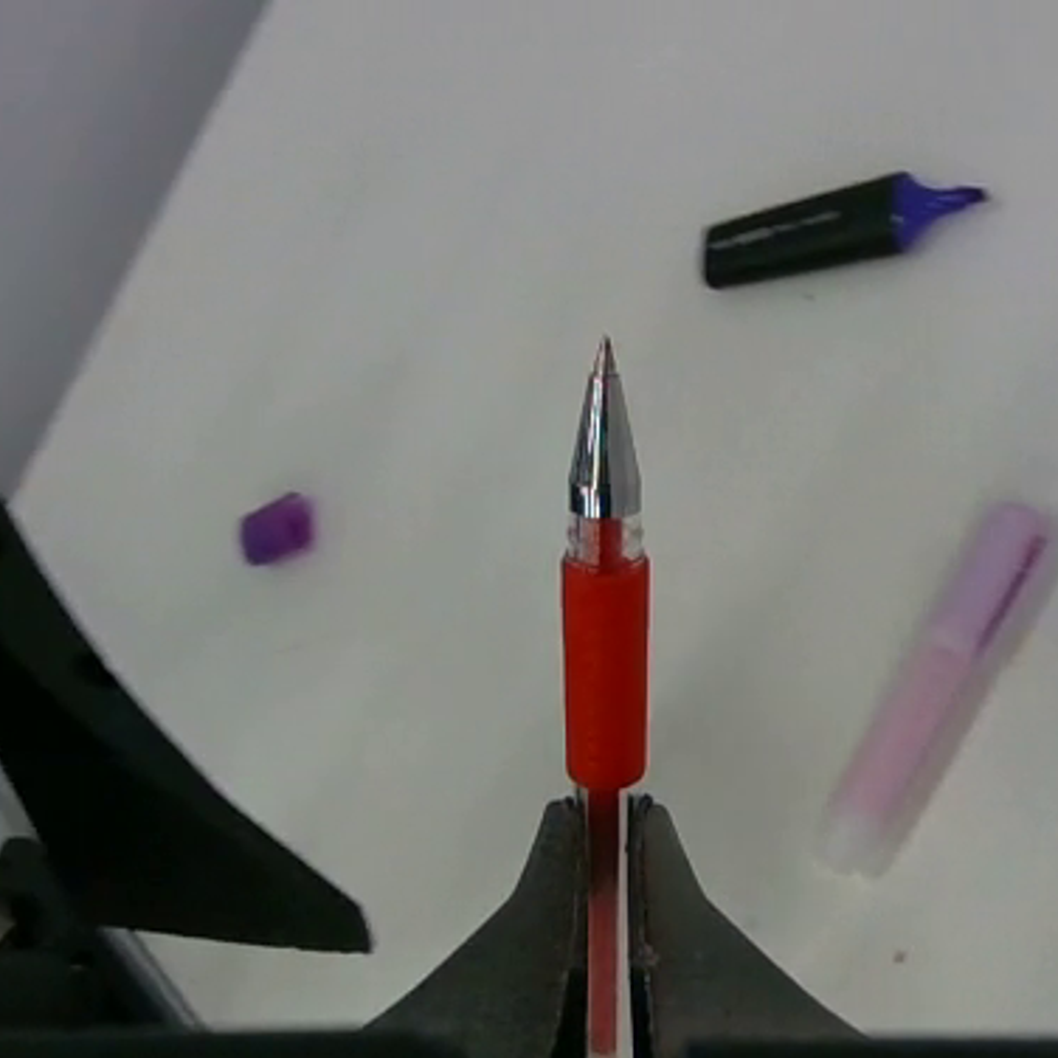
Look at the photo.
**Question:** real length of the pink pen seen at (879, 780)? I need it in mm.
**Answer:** About 121 millimetres.

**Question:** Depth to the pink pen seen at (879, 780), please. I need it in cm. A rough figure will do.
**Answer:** About 33 centimetres.

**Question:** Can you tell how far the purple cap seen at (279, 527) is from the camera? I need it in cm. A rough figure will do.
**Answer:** About 48 centimetres.

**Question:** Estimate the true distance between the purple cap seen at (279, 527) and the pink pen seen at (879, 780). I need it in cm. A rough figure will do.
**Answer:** About 28 centimetres.

